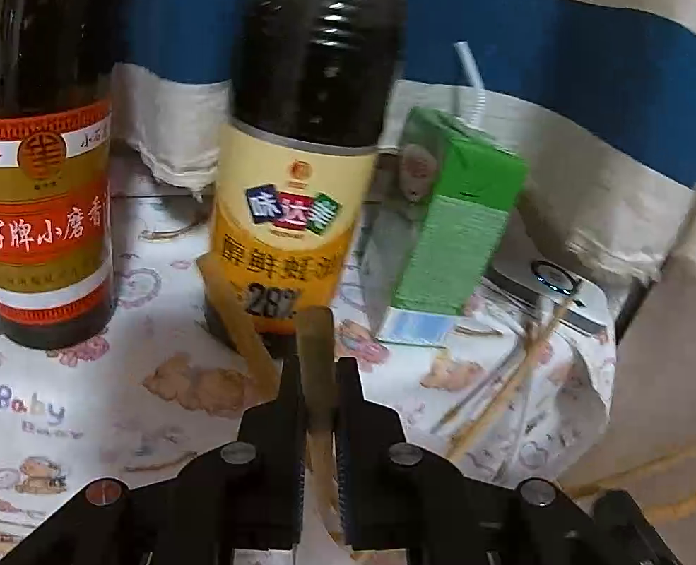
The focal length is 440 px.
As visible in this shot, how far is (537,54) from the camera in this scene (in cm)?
19.8

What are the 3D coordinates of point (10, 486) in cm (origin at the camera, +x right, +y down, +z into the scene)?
(-16.7, 10.8, 15.2)

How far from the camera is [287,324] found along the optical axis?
176 mm

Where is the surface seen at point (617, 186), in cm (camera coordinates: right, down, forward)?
(12.0, -4.0, 16.2)

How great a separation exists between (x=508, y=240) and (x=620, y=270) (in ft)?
0.480

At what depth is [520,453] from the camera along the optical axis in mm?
385

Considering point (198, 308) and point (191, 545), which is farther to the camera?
point (198, 308)

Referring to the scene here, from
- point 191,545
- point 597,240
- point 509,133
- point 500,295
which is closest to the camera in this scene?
point 191,545

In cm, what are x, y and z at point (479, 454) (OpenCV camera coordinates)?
(10.1, 13.1, 30.2)

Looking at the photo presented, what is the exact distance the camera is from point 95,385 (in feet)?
0.487

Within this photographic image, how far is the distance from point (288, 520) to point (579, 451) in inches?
13.84

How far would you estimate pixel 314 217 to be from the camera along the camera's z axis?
150mm

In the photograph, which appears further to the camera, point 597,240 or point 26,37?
point 597,240

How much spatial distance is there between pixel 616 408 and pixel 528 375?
12.6cm

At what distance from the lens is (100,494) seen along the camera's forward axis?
6.4cm

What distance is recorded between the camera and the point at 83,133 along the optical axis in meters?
0.118

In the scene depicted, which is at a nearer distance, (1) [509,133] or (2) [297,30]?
(2) [297,30]

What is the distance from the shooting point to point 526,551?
6.2 cm

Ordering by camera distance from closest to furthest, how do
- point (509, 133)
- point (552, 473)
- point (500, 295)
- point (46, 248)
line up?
point (46, 248) < point (509, 133) < point (500, 295) < point (552, 473)

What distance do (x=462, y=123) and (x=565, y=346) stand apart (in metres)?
0.167

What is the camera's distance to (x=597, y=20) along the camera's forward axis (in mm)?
159

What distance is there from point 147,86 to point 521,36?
189 mm

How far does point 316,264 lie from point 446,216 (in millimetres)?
60
